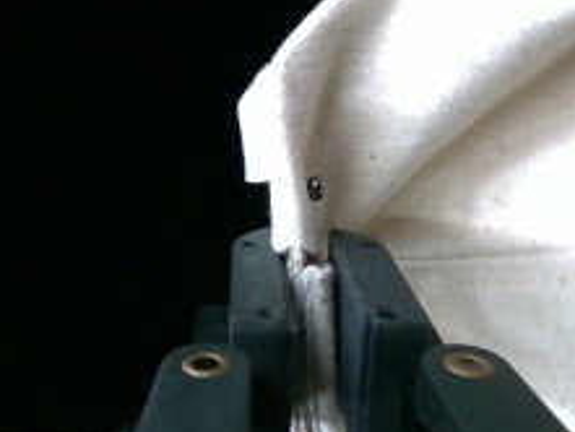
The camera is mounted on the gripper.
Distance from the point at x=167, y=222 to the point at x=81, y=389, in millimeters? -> 398 millimeters
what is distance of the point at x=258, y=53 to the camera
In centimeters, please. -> 130.0 centimeters
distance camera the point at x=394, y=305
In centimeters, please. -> 8.1 centimeters
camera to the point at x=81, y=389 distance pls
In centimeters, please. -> 116.1 centimeters
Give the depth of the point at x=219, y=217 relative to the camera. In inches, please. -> 50.6 inches
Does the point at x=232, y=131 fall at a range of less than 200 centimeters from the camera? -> Yes
